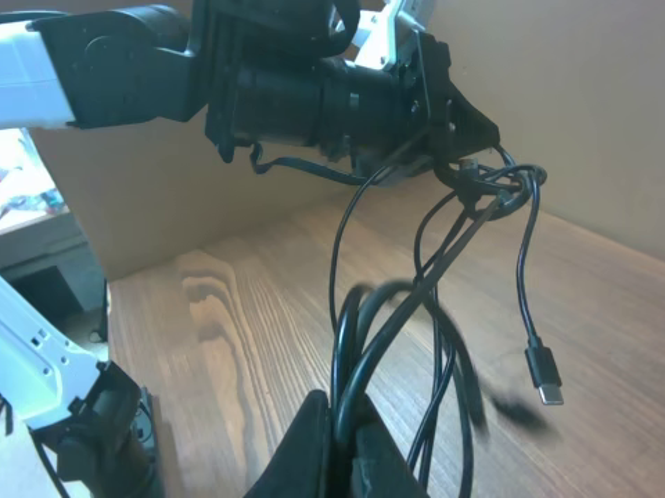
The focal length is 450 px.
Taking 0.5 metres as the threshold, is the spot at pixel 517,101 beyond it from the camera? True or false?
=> True
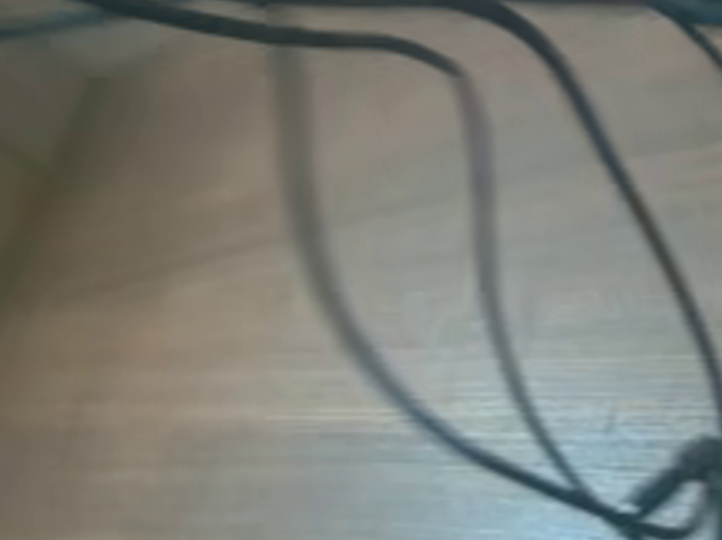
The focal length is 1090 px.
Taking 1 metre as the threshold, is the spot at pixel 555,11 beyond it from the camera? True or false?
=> False
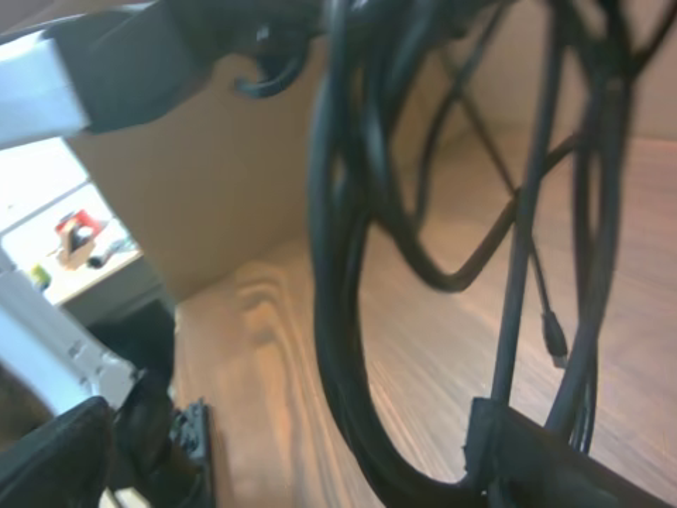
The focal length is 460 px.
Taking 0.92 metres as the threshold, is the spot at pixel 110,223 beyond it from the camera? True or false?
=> True
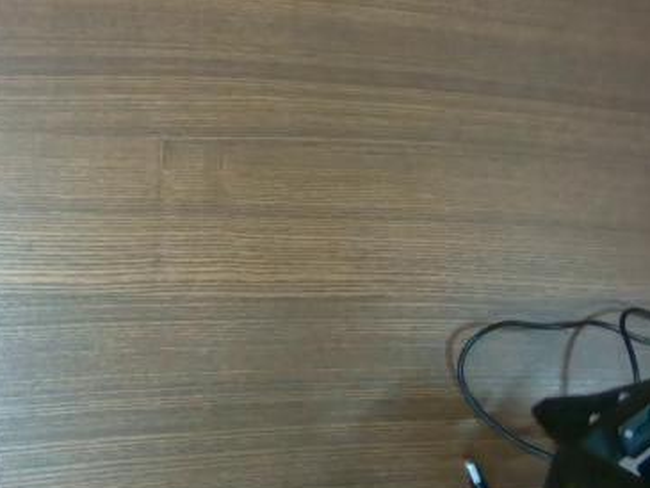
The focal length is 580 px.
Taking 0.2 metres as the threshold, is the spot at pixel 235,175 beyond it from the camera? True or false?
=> True
